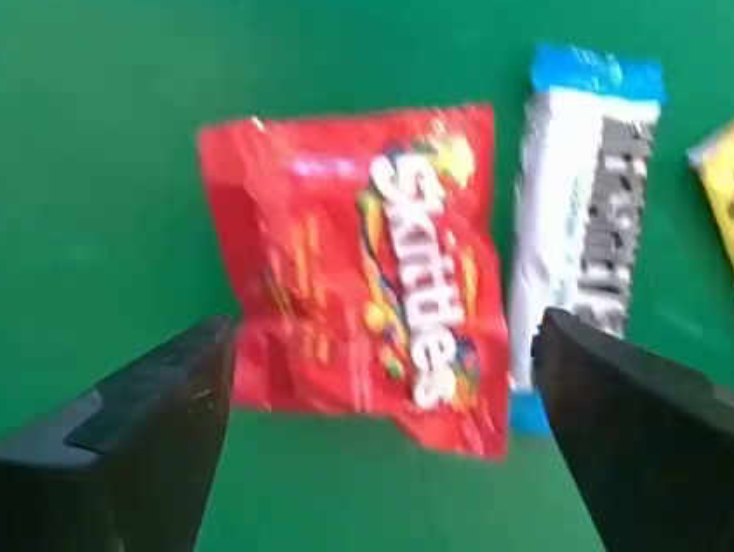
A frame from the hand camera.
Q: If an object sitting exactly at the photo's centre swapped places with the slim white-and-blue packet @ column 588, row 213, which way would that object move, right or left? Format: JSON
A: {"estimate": "right"}
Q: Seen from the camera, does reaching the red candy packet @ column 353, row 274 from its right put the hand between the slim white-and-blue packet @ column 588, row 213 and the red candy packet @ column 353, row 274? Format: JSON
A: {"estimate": "yes"}
